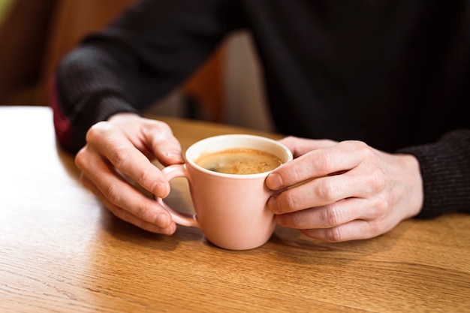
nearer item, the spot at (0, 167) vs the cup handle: The cup handle
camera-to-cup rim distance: 579 mm
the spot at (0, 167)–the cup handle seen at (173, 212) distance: 213 mm
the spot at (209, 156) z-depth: 565 mm
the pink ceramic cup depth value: 512 mm
